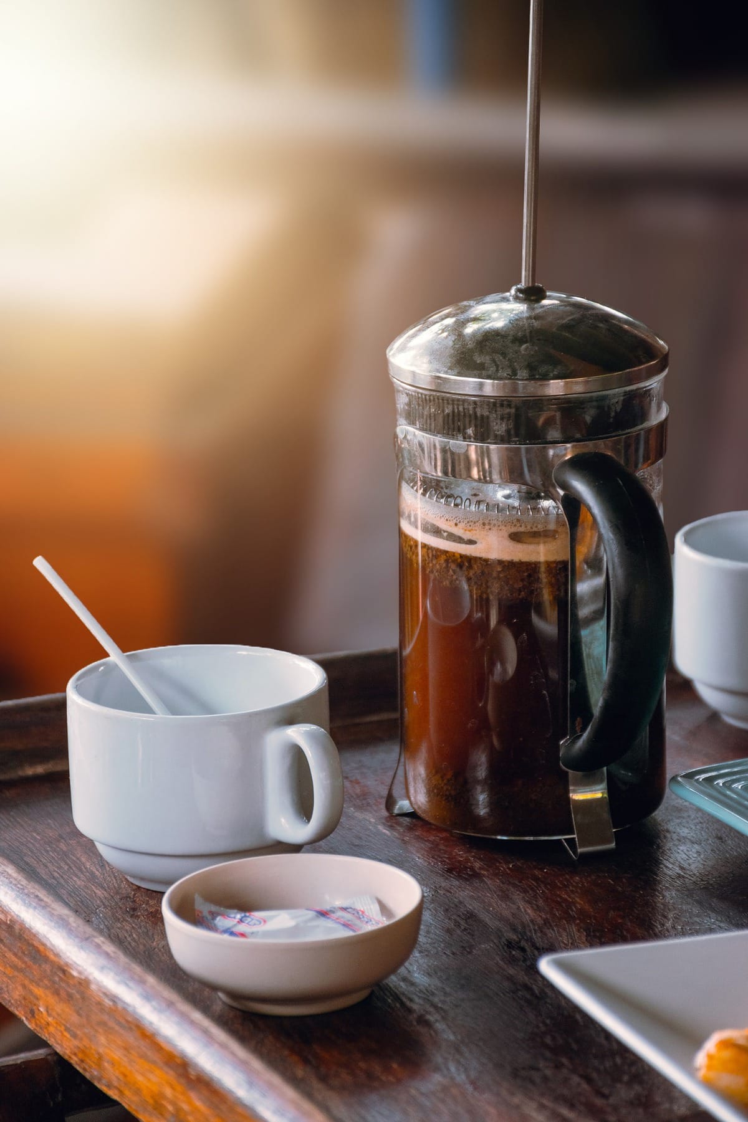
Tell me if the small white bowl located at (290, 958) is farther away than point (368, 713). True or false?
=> False
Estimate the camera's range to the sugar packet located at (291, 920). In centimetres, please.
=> Approx. 66.3 centimetres
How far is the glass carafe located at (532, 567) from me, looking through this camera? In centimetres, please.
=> Approx. 73.3 centimetres
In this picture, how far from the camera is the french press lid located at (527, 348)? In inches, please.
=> Approx. 28.4 inches
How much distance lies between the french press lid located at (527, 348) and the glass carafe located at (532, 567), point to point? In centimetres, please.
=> Approx. 7.9 centimetres
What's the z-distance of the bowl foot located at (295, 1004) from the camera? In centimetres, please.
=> Approx. 64.4 centimetres
